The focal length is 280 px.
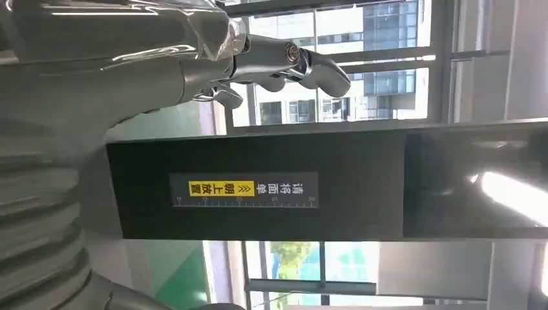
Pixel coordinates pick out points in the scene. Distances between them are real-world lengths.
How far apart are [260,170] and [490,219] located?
10.47 inches

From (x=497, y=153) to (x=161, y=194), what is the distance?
1.319 ft

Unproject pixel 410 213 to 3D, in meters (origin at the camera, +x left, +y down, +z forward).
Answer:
(-0.152, 0.065, 0.317)

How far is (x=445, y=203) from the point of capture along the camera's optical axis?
1.012 ft

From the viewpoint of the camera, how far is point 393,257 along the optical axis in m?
1.800

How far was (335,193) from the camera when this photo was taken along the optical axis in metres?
0.328

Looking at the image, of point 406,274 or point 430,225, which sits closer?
point 430,225

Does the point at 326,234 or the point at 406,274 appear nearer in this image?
the point at 326,234

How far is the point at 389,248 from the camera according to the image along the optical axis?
179.6 centimetres

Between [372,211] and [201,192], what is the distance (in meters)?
0.213

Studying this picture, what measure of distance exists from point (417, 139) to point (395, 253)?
174.1 centimetres

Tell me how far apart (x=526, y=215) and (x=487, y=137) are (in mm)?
98

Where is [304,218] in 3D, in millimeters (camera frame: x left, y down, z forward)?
(-31, 77, 342)

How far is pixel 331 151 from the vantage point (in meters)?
0.321

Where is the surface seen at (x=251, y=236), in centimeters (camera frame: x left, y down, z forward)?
(3.5, 10.4, 36.0)

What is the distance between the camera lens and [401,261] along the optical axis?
1797mm

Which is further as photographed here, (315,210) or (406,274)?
(406,274)

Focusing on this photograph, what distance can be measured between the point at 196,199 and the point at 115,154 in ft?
0.425

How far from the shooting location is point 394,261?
180.3cm

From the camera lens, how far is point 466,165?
0.297 m

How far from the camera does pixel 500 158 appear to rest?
29.1 centimetres
